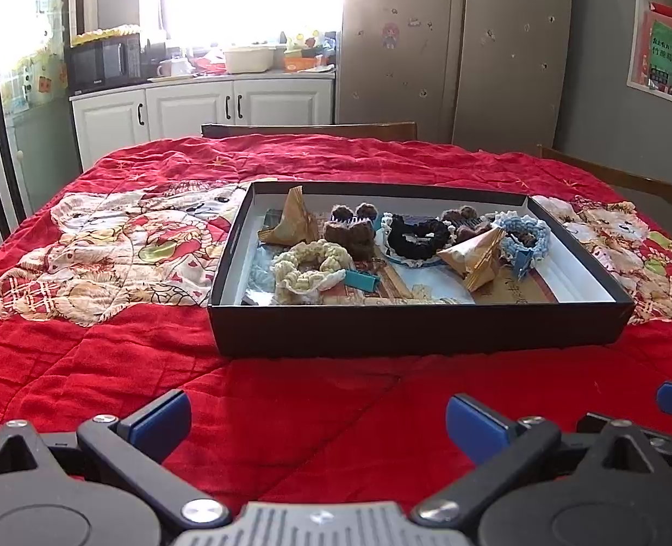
Need the closer of the surface at (x=458, y=153) and the surface at (x=616, y=407) to the camera. Tell me briefly.
Closer: the surface at (x=616, y=407)
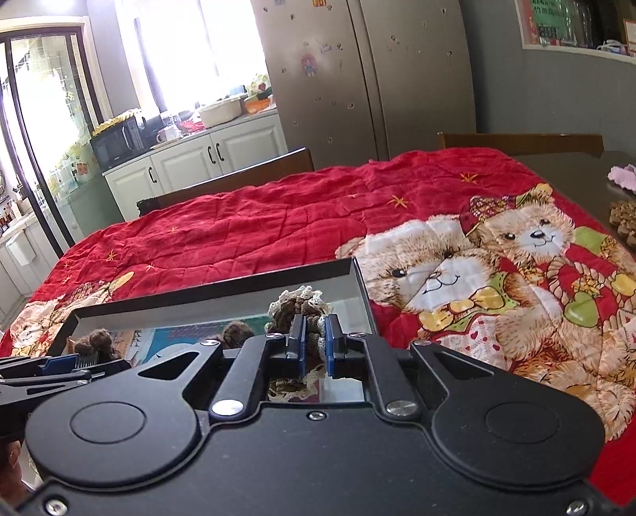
Need the closer of the surface at (x=131, y=145) and the surface at (x=503, y=322) to the camera. Tell me briefly.
Closer: the surface at (x=503, y=322)
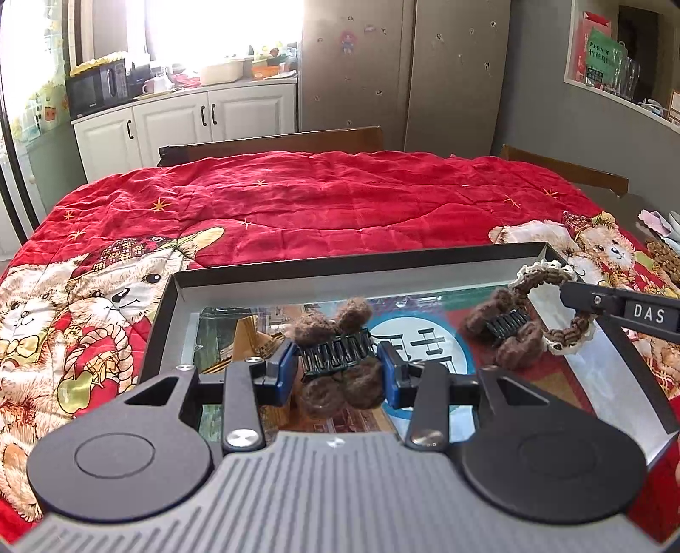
Need the closer of the surface at (x=244, y=38) and the surface at (x=485, y=315) to the camera. Tell me briefly.
Closer: the surface at (x=485, y=315)
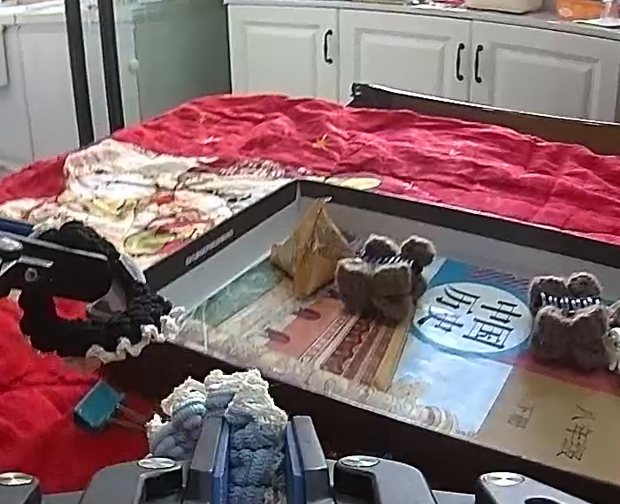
Need the closer of the surface at (x=161, y=103) and the surface at (x=452, y=364) to the camera. Tell me briefly.
Closer: the surface at (x=452, y=364)
